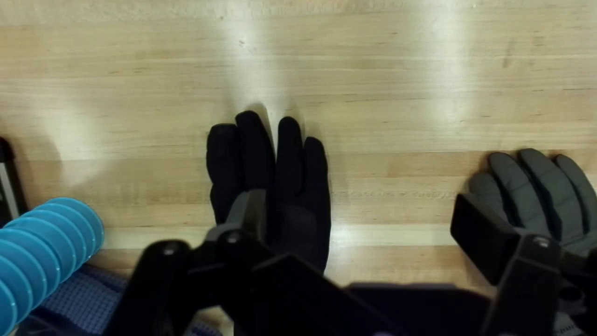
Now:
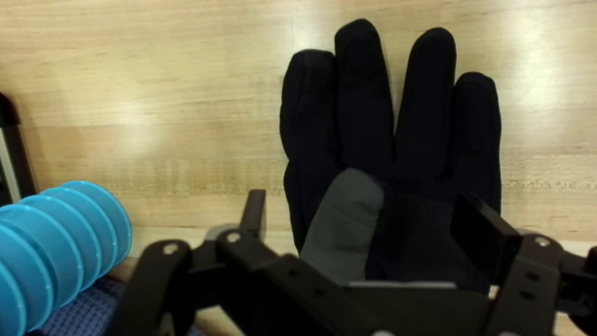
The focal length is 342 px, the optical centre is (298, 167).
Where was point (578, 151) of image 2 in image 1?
[373, 175]
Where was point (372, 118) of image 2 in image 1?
[259, 160]
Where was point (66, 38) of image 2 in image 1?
[54, 102]
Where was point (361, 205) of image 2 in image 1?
hidden
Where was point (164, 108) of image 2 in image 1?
[128, 149]
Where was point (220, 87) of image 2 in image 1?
[167, 137]
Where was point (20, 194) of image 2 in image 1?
[17, 208]
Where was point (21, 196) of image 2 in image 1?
[19, 209]
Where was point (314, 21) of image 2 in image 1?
[226, 100]
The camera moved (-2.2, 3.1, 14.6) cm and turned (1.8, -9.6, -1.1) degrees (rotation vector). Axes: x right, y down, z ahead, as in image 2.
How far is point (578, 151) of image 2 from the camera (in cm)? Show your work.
Match in image 1: (373, 175)
Lens distortion: small
With the camera's turn undone = (373, 175) rotated by (-1.8, 9.6, 1.1) degrees = (436, 189)
Disparity in x = 436 - 578 = -142 px
Pixels from centre = 436 - 298 = 138 px
Depth = (focal length × move right - pixels from centre × move ahead) / disparity = (342 × (-2.2) - 138 × 14.6) / (-142) = (-752.4 - 2014.8) / (-142) = -2767.2 / (-142) = 19.5 cm
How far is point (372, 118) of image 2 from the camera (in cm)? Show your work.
Match in image 1: (259, 160)
Lens distortion: small
With the camera's turn undone = (259, 160) rotated by (-1.8, 9.6, 1.1) degrees = (317, 171)
Disparity in x = 317 - 372 = -55 px
Pixels from centre = 317 - 298 = 19 px
Depth = (focal length × move right - pixels from centre × move ahead) / disparity = (342 × (-2.2) - 19 × 14.6) / (-55) = (-752.4 - 277.4) / (-55) = -1029.8 / (-55) = 18.7 cm
